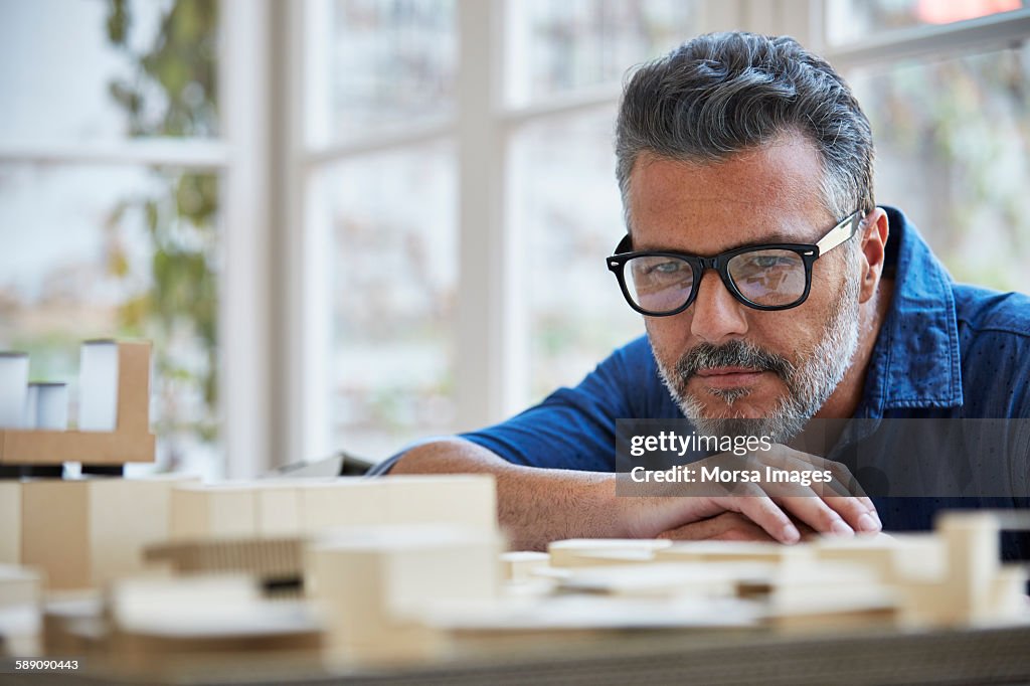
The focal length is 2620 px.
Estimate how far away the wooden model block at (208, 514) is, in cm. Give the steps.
Opposite edges: (170, 511), (255, 508)
Real size ≈ 4.1 cm
Size in pixels = √((255 - 170)² + (511 - 508)²) = 85 px
Distance = focal length × real size / size in pixels = 2620 × 4.1 / 85 = 126.4 cm
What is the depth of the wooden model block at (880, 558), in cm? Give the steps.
Opposite edges: (814, 549), (945, 549)
Real size ≈ 5.7 cm
Size in pixels = 945 - 814 = 131 px
Distance = focal length × real size / size in pixels = 2620 × 5.7 / 131 = 114.0 cm
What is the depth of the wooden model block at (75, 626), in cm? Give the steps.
Opposite edges: (42, 625), (108, 625)
Real size ≈ 2.7 cm
Size in pixels = 108 - 42 = 66 px
Distance = focal length × real size / size in pixels = 2620 × 2.7 / 66 = 107.2 cm
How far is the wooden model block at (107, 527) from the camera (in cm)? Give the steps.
Opposite edges: (19, 533), (169, 533)
Real size ≈ 7.5 cm
Size in pixels = 169 - 19 = 150 px
Distance = focal length × real size / size in pixels = 2620 × 7.5 / 150 = 131.0 cm
